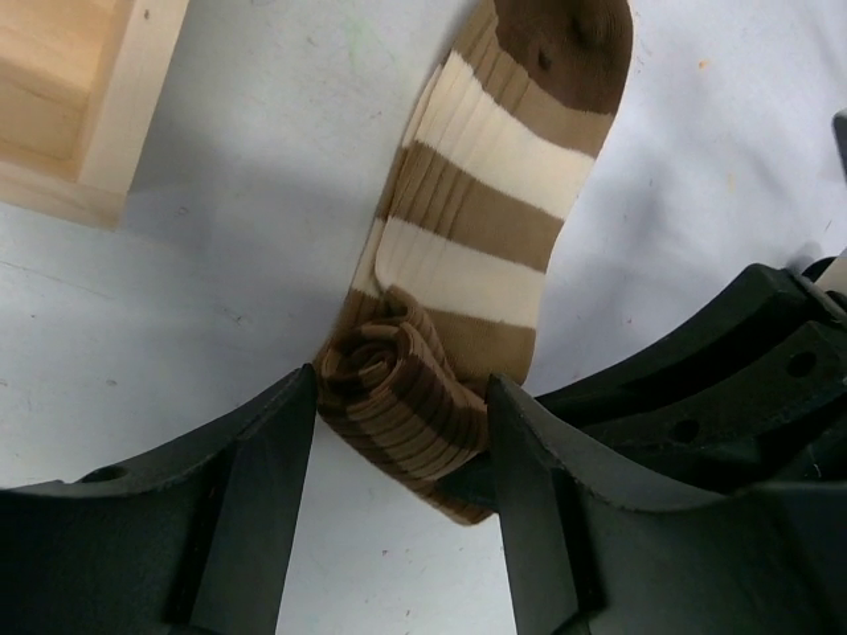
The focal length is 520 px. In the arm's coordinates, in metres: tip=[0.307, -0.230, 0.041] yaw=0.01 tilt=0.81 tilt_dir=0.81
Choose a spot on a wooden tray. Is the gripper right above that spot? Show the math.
Wooden tray: at (84, 62)
Going straight down, the gripper lands at: (401, 382)
Offset right in the picture ≈ -0.062 m
Offset up in the picture ≈ 0.082 m
Picture right, in the arm's axes = (cos(yaw), sin(yaw)) = (cos(0.01), sin(0.01)) = (1.000, 0.010)
Picture up, in the arm's axes = (-sin(yaw), cos(yaw)) = (-0.010, 1.000)
Move = offset right × picture right + offset up × picture up = -0.062 × (1.000, 0.010) + 0.082 × (-0.010, 1.000) = (-0.063, 0.081) m
Target = tip + move = (0.307, -0.230) + (-0.063, 0.081) = (0.244, -0.149) m
Distance to move = √((-0.063)² + 0.081²) = 0.103 m
Lined up (within 0.02 m)? 0.103 ≥ 0.02, so no
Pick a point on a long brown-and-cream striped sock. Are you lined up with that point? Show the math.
Long brown-and-cream striped sock: at (512, 118)
Going straight down, the gripper lands at: (401, 382)
Offset right in the picture ≈ 0.063 m
Offset up in the picture ≈ 0.073 m
Picture right, in the arm's axes = (cos(yaw), sin(yaw)) = (cos(0.01), sin(0.01)) = (1.000, 0.010)
Picture up, in the arm's axes = (-sin(yaw), cos(yaw)) = (-0.010, 1.000)
Move = offset right × picture right + offset up × picture up = 0.063 × (1.000, 0.010) + 0.073 × (-0.010, 1.000) = (0.062, 0.074) m
Target = tip + move = (0.307, -0.230) + (0.062, 0.074) = (0.369, -0.156) m
Distance to move = √(0.062² + 0.074²) = 0.097 m
Lined up (within 0.02 m)? 0.097 ≥ 0.02, so no
